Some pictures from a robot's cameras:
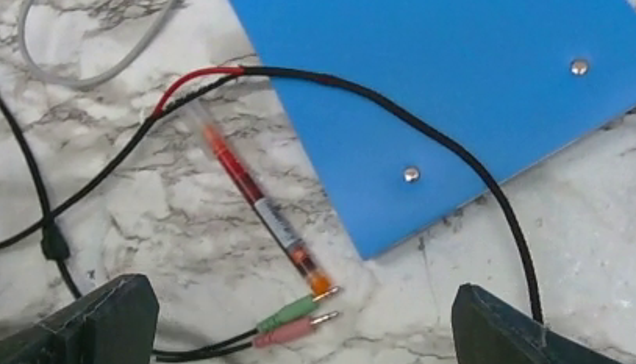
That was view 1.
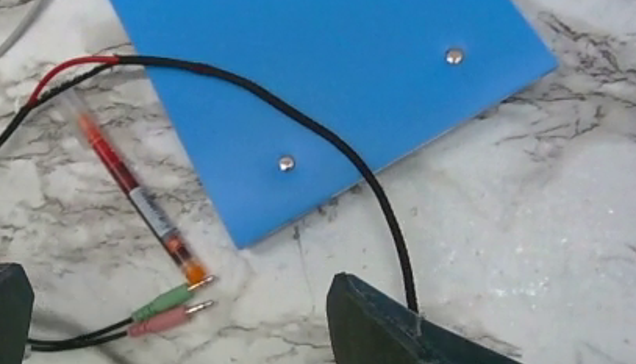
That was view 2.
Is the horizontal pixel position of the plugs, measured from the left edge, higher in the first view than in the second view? yes
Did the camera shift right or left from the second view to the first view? left
